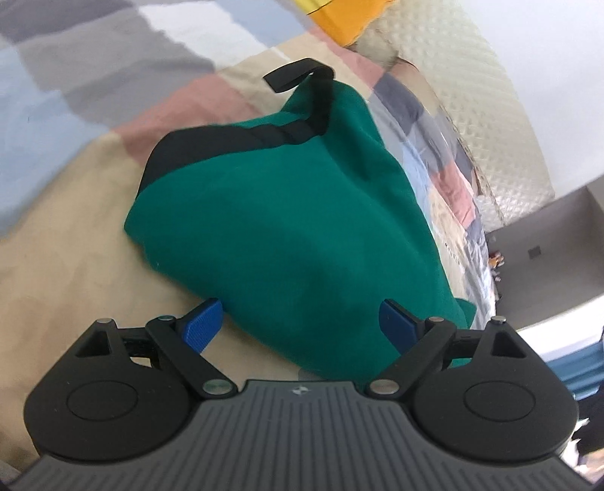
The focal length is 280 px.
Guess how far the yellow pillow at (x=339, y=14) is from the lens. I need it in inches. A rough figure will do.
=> I'd estimate 29 inches.
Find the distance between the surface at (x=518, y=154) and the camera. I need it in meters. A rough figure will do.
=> Somewhere near 1.03 meters.
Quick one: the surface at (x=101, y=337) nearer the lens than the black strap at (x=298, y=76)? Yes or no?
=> yes
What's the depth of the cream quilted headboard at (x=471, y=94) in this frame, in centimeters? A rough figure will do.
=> 93 centimeters, roughly.
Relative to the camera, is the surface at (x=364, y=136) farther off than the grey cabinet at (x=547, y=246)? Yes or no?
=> no
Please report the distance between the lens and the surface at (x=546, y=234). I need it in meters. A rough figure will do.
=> That's 1.26 meters.
